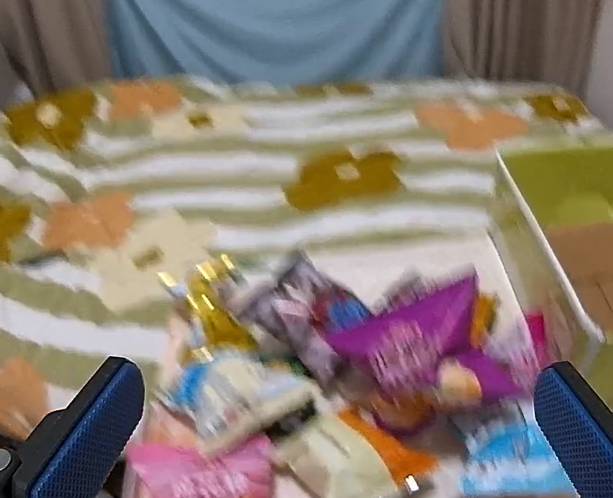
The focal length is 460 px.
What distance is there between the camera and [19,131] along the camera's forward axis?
43.20 inches

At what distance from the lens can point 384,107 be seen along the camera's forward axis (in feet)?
4.00

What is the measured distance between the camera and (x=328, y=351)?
1.420 feet

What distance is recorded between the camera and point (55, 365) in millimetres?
725

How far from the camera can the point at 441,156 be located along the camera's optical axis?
1.07 m

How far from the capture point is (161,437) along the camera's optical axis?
409 mm

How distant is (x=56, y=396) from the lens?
697 mm

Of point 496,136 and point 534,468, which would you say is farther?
point 496,136

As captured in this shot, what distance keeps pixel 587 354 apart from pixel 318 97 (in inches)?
46.51

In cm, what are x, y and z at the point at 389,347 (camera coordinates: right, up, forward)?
(6.4, -7.6, 35.0)

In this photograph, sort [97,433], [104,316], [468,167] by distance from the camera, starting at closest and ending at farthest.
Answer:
[97,433] < [104,316] < [468,167]

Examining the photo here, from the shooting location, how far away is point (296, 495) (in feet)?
1.20

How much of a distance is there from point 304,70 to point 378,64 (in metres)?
0.28

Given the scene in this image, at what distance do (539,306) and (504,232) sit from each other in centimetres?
13.0

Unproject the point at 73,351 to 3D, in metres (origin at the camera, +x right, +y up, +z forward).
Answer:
(-0.420, -0.185, 0.744)

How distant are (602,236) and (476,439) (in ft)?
1.27

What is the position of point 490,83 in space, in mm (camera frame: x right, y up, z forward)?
(624, 570, 1432)

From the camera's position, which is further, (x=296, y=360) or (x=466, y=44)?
(x=466, y=44)

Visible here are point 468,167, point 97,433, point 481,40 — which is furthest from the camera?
point 481,40

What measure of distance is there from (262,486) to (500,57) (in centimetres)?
161.0

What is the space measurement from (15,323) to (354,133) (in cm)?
90.4

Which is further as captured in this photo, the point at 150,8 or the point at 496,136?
the point at 150,8

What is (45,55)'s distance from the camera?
1.35 meters
